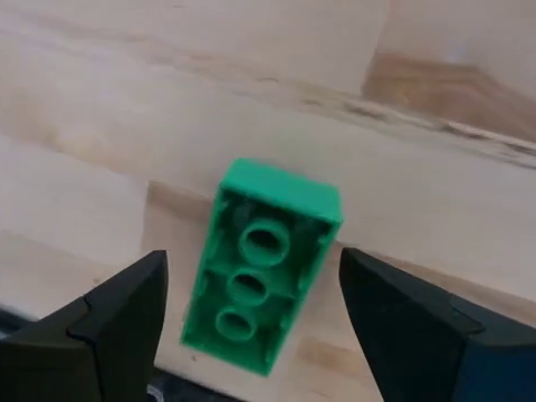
Query: With the gripper opened to 2.9 in, will the green block at [277, 217] fit between the fingers?
Result: yes
Query: What's the overall length of the green block at [277, 217] in inches?
Result: 2.5 in
Query: depth of the green block at [277, 217]
Use inches.
Result: 3.8 in
